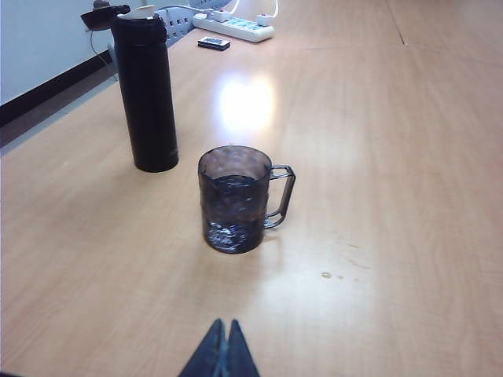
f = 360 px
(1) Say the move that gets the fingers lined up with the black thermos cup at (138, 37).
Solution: 12.5 cm left and 7.2 cm up
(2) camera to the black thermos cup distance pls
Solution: 41.8 cm
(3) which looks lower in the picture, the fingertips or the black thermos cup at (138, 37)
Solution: the fingertips
